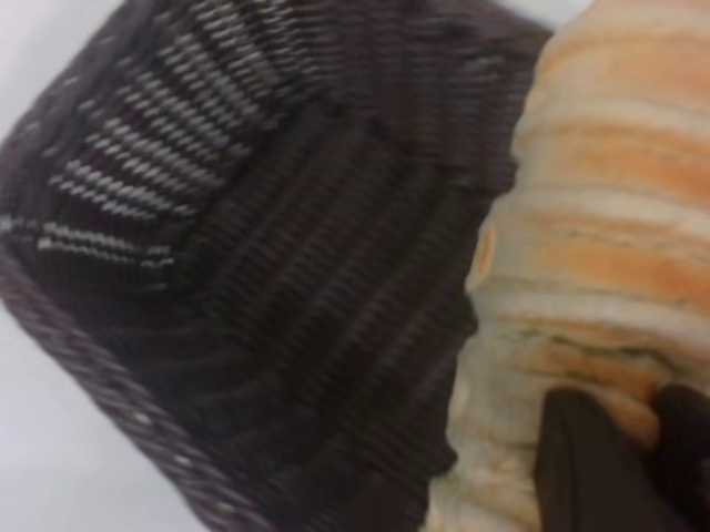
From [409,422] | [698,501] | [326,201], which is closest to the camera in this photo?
[698,501]

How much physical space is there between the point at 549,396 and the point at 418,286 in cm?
27.4

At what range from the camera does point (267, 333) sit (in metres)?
0.407

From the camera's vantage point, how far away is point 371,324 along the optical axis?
39.6 cm

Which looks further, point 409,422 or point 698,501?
point 409,422

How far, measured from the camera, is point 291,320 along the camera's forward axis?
40.6cm

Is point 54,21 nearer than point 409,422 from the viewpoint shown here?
No

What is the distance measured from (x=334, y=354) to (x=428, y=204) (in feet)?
0.351

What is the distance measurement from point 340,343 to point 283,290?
0.049 m

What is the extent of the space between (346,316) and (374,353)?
28 mm

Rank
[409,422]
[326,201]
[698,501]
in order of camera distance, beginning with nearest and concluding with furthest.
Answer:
[698,501]
[409,422]
[326,201]

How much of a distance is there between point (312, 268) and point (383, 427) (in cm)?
10.5

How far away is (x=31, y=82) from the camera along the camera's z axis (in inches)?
17.05

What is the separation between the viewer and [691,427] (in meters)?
0.112

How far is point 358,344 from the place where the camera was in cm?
39.4

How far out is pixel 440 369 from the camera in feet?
1.250

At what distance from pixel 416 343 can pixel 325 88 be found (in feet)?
0.566

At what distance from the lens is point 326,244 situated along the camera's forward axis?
1.364ft

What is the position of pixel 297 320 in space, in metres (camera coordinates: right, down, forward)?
(-0.031, 0.030, 0.405)

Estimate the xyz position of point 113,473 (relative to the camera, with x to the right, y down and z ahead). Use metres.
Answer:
(-0.129, 0.111, 0.373)

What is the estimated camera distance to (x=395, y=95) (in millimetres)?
402

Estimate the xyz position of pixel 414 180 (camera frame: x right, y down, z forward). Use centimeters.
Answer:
(4.0, -5.7, 41.6)
